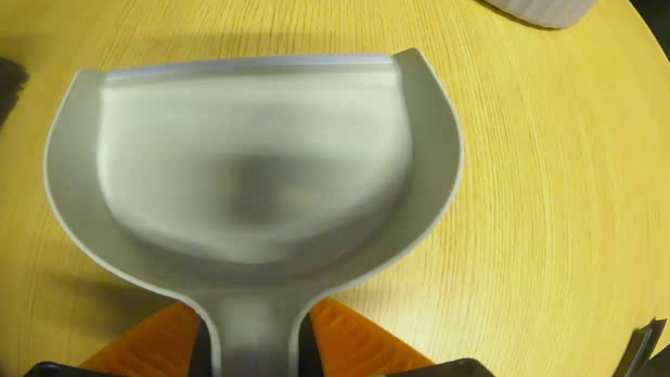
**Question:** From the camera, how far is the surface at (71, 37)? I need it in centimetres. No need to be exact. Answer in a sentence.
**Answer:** The surface at (71, 37) lies at roughly 20 cm from the camera.

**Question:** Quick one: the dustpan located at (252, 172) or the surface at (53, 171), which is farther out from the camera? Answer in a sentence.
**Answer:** Checking the surface at (53, 171) against the dustpan located at (252, 172), the farther from the camera turns out to be the dustpan located at (252, 172).

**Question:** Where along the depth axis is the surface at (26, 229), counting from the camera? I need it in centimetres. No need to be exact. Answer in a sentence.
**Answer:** Seen from the camera, the surface at (26, 229) lies at a depth of 16 cm.

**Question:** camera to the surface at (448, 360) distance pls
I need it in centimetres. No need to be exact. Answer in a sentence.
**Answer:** The camera depth at the surface at (448, 360) is 18 cm.

